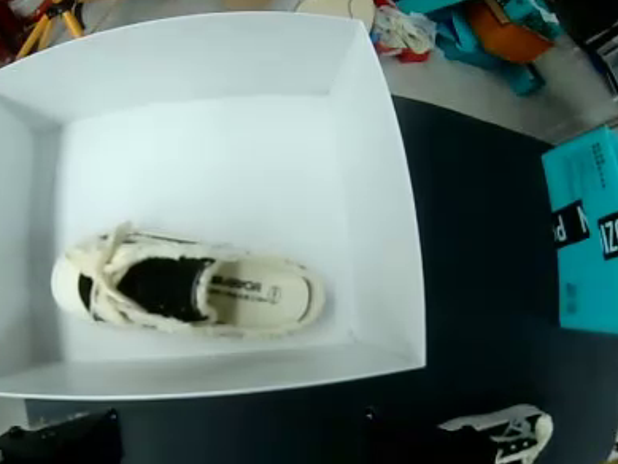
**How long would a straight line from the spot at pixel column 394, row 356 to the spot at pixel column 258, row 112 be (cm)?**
29.3 cm

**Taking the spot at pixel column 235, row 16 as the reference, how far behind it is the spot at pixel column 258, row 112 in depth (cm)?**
13.0 cm

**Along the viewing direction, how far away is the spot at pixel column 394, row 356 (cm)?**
24.6 cm

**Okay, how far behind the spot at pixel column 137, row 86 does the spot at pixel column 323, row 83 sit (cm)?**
6.2 cm

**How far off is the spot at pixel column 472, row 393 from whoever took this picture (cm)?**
37.1 cm

